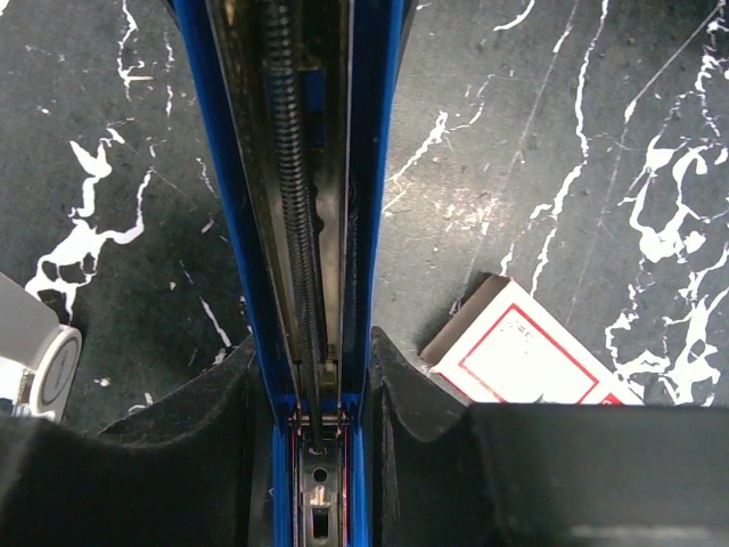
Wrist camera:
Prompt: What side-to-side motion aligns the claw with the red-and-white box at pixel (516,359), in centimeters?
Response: 6.3 to the right

